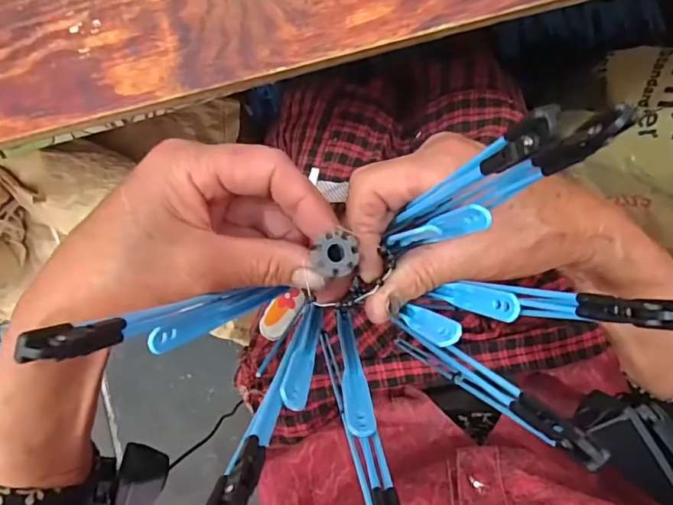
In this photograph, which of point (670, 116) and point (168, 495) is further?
point (168, 495)

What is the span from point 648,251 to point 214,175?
0.698 feet

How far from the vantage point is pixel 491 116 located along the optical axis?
0.479 m

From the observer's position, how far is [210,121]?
66.6cm

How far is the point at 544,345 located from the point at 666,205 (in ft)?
1.283

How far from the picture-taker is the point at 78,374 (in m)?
0.246

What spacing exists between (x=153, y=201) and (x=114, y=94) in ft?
0.394

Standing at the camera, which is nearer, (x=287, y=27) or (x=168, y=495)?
(x=287, y=27)

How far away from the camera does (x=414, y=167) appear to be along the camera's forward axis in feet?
0.749

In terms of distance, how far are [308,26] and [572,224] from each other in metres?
0.176

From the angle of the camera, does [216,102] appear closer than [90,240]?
No

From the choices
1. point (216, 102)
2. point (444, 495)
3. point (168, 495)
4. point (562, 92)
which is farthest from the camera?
point (168, 495)

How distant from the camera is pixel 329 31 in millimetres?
277

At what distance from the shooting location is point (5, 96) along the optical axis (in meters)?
0.302

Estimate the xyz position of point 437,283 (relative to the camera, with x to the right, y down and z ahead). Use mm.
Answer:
(48, 15, 236)

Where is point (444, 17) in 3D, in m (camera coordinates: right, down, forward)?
(0.059, -0.127, 0.270)

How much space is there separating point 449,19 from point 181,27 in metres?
0.152

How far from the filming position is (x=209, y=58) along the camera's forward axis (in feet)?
0.939

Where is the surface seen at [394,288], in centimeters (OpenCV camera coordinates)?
(2.7, 1.7, 23.3)

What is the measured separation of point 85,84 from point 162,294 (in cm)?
16.4

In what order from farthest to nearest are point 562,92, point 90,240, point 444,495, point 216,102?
1. point 562,92
2. point 216,102
3. point 444,495
4. point 90,240

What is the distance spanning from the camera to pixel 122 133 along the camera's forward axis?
625 millimetres

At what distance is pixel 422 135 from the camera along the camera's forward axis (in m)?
0.513
